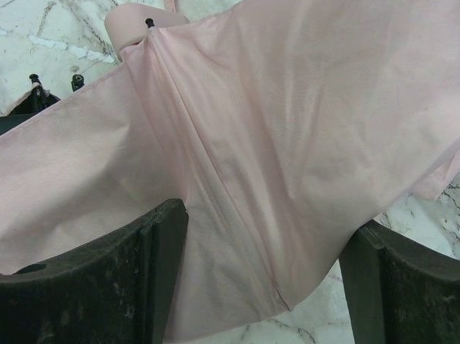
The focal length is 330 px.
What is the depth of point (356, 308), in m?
0.108
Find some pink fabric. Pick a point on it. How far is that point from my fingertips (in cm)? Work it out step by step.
Where the fingertips would meet: at (257, 206), depth: about 14.9 cm
Pink fabric: at (286, 110), depth: about 12.6 cm
Forward = object depth - fingertip depth = 12.6 - 14.9 = -2.3 cm
Right of the fingertips: about 1.2 cm
Down from the fingertips: about -4.0 cm
Distance = sqrt(forward^2 + right^2 + down^2) = sqrt((-2.3)^2 + 1.2^2 + (-4.0)^2) = 4.8 cm
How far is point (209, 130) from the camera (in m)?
0.132
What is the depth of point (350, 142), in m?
0.120
